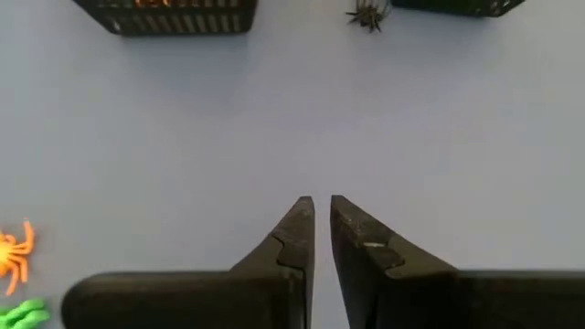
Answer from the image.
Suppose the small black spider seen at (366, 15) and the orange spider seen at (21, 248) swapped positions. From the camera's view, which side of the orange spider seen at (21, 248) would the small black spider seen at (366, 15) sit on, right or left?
left

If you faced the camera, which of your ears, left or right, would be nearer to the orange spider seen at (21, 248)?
right

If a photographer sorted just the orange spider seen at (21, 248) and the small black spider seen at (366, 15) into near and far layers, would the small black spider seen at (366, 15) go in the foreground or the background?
the background

